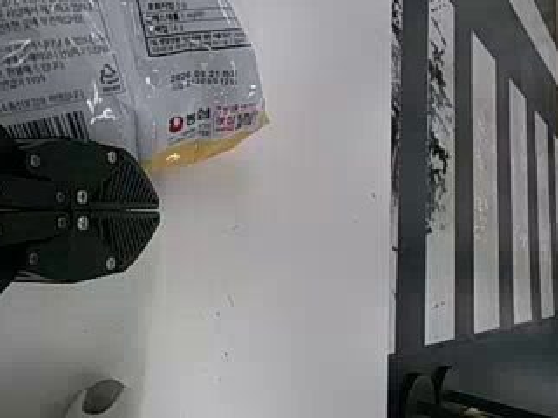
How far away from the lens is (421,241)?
209.8cm

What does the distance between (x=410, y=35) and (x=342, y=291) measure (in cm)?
220.4

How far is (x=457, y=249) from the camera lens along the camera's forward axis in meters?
2.455

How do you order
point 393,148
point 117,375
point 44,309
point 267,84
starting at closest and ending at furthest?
1. point 44,309
2. point 117,375
3. point 267,84
4. point 393,148

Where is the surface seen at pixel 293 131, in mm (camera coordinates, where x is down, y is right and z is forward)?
(-67, 13, 326)

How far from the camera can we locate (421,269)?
2080 mm

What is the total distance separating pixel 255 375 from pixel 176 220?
131 mm

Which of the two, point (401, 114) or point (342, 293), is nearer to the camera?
point (342, 293)

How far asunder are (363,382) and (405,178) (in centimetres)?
177.9

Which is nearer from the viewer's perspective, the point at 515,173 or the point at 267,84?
the point at 267,84

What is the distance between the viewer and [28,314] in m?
0.184

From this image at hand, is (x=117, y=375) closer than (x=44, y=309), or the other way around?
(x=44, y=309)

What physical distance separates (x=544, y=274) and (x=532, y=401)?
1.325 metres

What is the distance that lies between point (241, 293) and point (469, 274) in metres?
2.678

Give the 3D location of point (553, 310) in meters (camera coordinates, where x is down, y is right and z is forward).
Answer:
(1.141, 3.066, 4.223)

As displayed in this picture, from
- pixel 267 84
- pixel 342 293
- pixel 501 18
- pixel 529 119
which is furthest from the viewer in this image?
pixel 529 119

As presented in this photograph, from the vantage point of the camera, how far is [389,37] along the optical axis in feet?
1.480

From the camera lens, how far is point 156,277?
0.231 metres

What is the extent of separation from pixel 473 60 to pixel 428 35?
2.573ft

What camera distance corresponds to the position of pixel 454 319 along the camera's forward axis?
235.2cm

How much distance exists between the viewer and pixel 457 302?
7.903ft

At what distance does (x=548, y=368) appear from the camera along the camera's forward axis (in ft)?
12.981

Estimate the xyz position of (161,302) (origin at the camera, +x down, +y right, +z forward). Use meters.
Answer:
(0.058, -0.073, 0.233)
